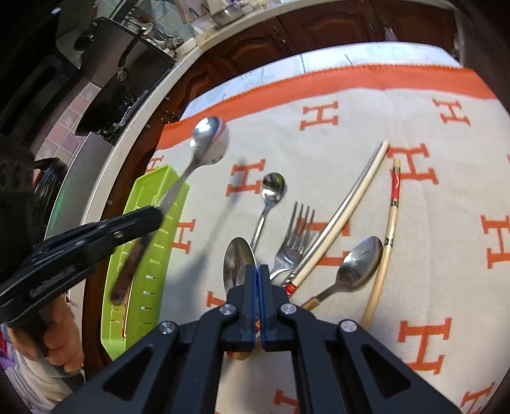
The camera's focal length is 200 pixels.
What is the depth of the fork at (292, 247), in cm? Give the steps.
Real size ≈ 5.9 cm
Edges: (284, 271), (308, 205)
Size in pixels = √((308 − 284)² + (271 − 205)²) = 70 px
Depth = focal length × real size / size in pixels = 200 × 5.9 / 70 = 16.9 cm
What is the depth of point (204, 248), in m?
0.211
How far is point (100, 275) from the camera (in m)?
0.344
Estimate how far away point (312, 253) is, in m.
0.143
